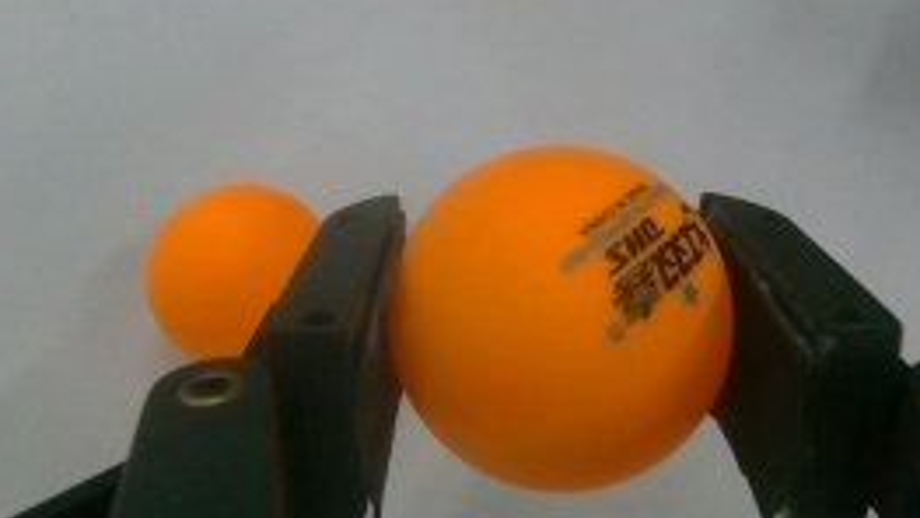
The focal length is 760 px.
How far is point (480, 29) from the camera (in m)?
0.257
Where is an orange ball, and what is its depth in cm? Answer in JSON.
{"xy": [561, 309], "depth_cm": 6.5}
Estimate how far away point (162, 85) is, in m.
0.218
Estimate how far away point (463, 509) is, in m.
0.168
